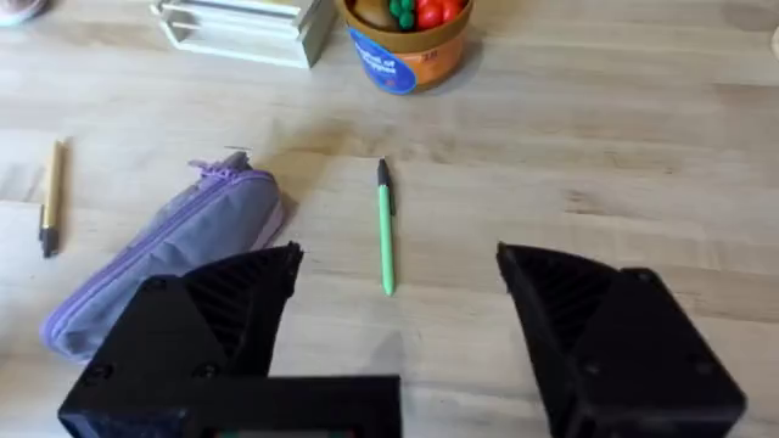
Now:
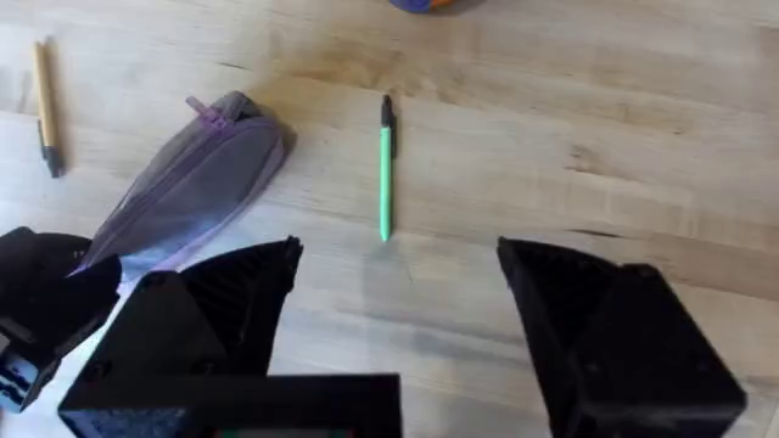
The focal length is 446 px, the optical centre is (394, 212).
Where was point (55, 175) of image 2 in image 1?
[47, 255]
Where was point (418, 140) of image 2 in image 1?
[415, 197]
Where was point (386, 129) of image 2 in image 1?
[383, 188]
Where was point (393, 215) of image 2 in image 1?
[396, 269]
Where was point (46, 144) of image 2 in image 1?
[45, 225]
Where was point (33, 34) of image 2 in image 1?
[55, 137]
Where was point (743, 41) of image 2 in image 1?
[703, 96]
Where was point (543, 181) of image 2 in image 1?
[546, 226]
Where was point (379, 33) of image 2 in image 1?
[372, 113]
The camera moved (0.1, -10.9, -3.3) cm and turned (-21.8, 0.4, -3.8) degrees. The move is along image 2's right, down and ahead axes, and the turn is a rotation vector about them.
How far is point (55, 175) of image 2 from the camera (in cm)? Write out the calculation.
Same point in image 1: (47, 255)
Lens distortion: small
Without the rotation = (47, 255) rotated by (21.8, -0.4, 3.8) degrees = (29, 56)
Shift in y = 56 - 175 = -119 px
Pixels from centre = 56 - 212 = -156 px
Depth = (focal length × move down - pixels from centre × move ahead) / shift = (446 × (-10.9) - (-156) × (-3.3)) / (-119) = (-4861.4 - 514.8) / (-119) = -5376.2 / (-119) = 45.2 cm
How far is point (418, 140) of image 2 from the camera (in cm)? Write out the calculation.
Same point in image 1: (415, 197)
Lens distortion: small
Without the rotation = (415, 197) rotated by (21.8, -0.4, 3.8) degrees = (421, 18)
Shift in y = 18 - 140 = -122 px
Pixels from centre = 18 - 212 = -194 px
Depth = (focal length × move down - pixels from centre × move ahead) / shift = (446 × (-10.9) - (-194) × (-3.3)) / (-122) = (-4861.4 - 640.2) / (-122) = -5501.6 / (-122) = 45.1 cm
